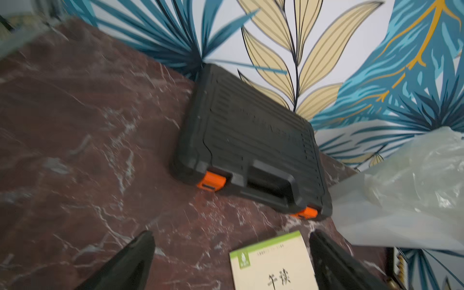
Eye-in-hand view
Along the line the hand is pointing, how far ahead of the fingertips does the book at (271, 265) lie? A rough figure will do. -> Approx. 11 centimeters.
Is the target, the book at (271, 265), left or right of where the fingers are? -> Right.
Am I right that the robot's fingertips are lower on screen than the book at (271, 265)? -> No.
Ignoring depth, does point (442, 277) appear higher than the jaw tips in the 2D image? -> No.
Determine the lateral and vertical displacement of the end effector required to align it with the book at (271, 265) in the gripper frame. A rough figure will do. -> Right 8 centimeters and down 24 centimeters.
